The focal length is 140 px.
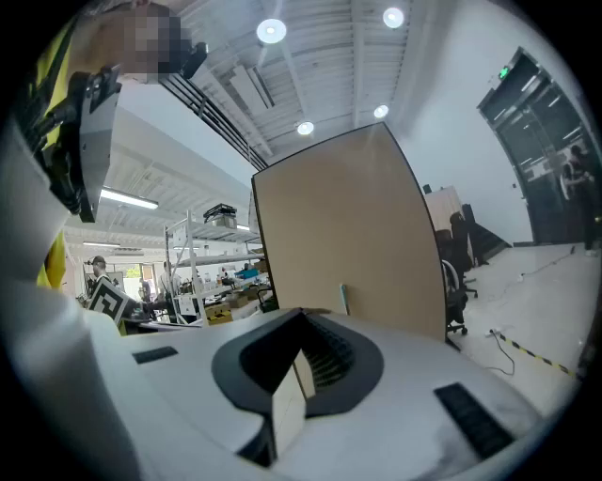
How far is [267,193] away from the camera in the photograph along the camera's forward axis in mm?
822

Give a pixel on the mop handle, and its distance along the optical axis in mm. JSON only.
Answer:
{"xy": [345, 300], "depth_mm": 638}

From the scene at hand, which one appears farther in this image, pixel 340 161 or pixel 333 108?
pixel 333 108

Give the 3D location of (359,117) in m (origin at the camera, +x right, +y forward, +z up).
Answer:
(1.881, 3.576, 3.917)

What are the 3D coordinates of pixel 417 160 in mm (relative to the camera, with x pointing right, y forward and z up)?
(3462, 3233, 2362)

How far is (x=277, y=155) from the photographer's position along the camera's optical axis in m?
4.334

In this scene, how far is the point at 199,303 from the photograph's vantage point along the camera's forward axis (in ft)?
3.934

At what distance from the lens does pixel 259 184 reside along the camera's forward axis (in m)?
0.849

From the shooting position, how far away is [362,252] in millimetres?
625

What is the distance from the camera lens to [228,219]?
2.252 meters

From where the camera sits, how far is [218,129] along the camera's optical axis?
74.12 inches

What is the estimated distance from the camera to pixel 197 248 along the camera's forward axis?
2013 mm

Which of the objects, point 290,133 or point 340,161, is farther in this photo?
point 290,133

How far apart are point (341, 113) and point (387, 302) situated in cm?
517.3

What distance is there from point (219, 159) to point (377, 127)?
1.955m

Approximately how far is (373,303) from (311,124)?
4.779 metres

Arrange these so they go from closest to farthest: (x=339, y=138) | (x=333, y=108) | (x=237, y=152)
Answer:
(x=339, y=138) < (x=237, y=152) < (x=333, y=108)

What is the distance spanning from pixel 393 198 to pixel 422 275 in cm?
38.1
